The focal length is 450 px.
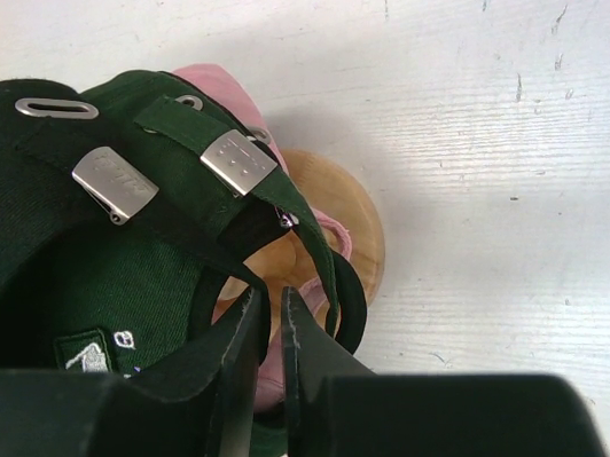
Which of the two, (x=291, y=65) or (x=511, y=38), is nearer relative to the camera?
(x=511, y=38)

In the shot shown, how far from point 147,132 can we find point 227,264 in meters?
0.06

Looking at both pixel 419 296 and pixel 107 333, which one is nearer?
pixel 107 333

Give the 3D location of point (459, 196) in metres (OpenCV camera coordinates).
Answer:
(0.104, -0.022, 0.309)

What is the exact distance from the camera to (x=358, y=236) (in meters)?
0.32

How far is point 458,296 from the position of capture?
0.32m

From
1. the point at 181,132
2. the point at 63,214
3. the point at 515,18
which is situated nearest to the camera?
the point at 63,214

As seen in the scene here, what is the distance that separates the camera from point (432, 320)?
0.32 m

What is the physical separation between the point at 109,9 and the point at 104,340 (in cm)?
37.7

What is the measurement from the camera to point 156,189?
0.14 m

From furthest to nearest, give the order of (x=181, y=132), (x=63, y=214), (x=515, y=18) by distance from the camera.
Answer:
(x=515, y=18), (x=181, y=132), (x=63, y=214)

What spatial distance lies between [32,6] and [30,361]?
44.9 cm

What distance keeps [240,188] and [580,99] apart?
23.8cm

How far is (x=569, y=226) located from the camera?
285mm

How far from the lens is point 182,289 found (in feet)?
0.45

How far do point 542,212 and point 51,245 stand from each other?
279 mm

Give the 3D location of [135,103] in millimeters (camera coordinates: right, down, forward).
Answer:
(-62, -46, 164)

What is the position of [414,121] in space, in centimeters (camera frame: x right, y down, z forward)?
(7.5, -7.3, 31.5)

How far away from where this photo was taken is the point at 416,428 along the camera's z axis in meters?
0.03

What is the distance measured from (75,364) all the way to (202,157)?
0.249 feet

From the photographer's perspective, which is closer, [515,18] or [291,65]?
[515,18]

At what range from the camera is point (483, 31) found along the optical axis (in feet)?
0.96

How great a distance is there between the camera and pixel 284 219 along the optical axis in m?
0.16
